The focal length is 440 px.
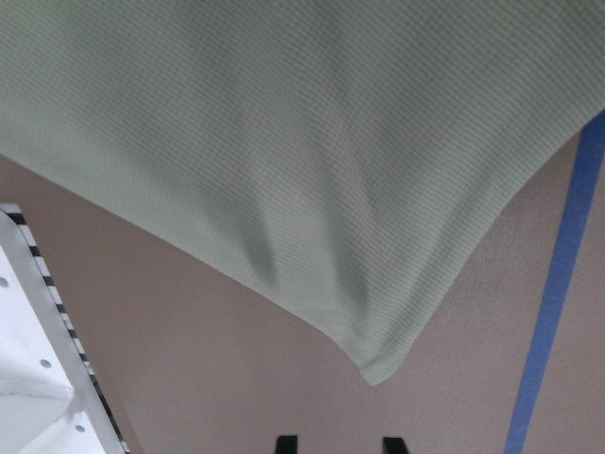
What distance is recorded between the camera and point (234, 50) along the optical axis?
0.15m

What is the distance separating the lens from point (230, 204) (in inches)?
6.73

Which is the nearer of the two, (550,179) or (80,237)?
(550,179)

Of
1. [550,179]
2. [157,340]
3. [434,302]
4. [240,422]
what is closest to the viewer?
[550,179]

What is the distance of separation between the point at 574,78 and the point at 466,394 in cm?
16.9

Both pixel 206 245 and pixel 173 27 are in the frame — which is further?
pixel 206 245

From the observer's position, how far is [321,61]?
14.5 centimetres

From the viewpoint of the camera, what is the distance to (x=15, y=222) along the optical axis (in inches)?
8.55

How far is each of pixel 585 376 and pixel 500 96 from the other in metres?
0.16

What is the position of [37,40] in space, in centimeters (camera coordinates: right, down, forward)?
(-9.0, -6.2, 14.6)

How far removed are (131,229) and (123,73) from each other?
8.4 centimetres

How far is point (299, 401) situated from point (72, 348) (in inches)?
5.44

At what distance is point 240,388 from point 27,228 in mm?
144

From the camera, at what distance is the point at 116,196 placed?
182mm

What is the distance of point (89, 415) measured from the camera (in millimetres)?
280

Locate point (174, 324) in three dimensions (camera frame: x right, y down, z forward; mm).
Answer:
(-71, 54, 239)

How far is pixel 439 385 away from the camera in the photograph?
0.776 ft

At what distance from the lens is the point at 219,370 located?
0.25 meters

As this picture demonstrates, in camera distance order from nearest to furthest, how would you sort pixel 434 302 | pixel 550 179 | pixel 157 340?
pixel 550 179
pixel 434 302
pixel 157 340

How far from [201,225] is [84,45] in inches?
2.97

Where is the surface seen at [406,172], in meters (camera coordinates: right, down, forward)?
(0.038, -0.020, 0.162)

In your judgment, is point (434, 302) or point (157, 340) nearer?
point (434, 302)

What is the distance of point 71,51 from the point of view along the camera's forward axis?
0.485ft
